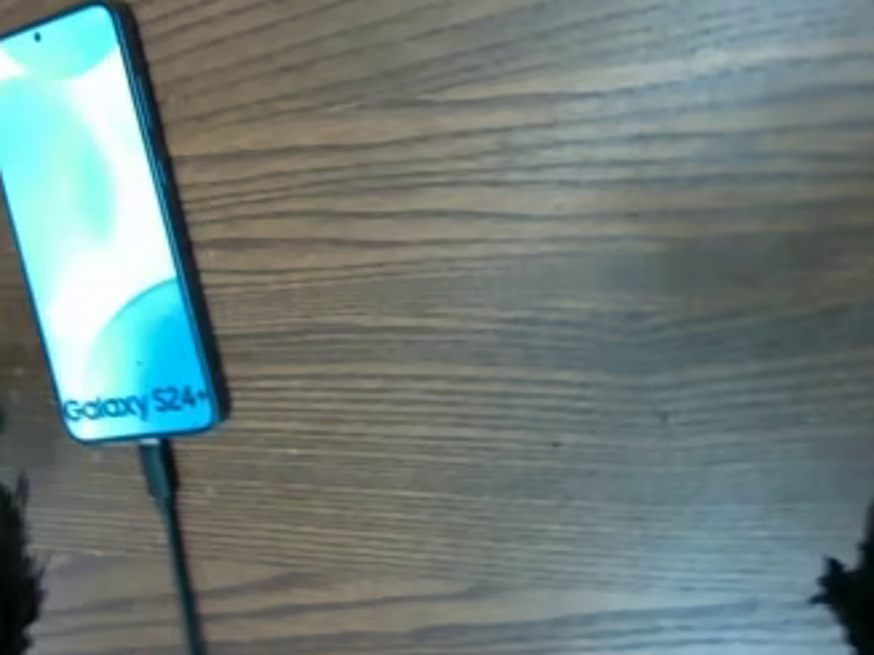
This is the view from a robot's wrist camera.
Prompt: how long is the phone
A rough figure will do.
Response: 159 mm

Prompt: Find the depth of the phone. A rough figure will do.
Response: 317 mm

